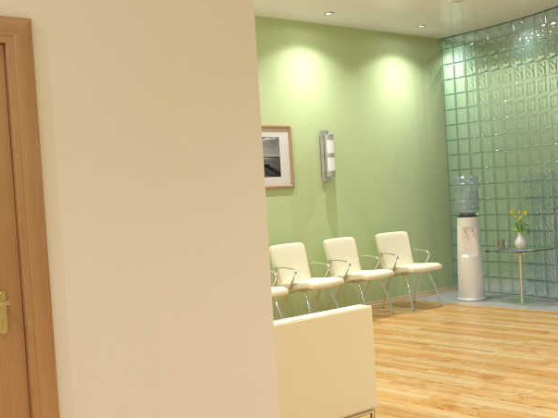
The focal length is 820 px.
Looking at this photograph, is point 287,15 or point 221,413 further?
point 287,15

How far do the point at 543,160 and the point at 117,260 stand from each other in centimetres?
719

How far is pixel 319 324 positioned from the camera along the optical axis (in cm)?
452

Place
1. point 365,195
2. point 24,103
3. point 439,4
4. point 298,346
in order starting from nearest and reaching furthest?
point 24,103
point 298,346
point 439,4
point 365,195

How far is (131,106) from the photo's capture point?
3370 millimetres

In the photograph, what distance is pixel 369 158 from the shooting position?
32.5 ft

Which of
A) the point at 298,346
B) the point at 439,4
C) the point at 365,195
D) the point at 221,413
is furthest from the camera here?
the point at 365,195

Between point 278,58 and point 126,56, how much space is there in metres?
5.83

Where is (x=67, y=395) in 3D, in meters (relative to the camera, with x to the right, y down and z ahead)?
(-0.80, 0.70, 3.17)

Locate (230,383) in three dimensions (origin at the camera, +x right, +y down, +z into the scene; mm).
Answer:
(-209, 767, 3631)

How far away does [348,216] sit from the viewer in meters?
9.67

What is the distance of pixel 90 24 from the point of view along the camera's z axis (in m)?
3.27

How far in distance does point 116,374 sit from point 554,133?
720cm

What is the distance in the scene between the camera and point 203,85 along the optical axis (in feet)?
11.7

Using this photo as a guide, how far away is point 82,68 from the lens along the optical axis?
3246 mm

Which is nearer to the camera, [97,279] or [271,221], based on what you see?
[97,279]

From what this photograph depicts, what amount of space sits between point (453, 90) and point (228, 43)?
745 centimetres

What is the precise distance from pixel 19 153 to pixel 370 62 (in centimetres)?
735

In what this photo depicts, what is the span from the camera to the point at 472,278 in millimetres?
9661

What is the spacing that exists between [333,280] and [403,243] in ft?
5.49

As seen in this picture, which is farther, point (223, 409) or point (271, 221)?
point (271, 221)

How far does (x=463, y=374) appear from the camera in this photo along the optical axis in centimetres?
599

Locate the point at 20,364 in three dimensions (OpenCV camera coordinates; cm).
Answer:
(-94, 57, 308)
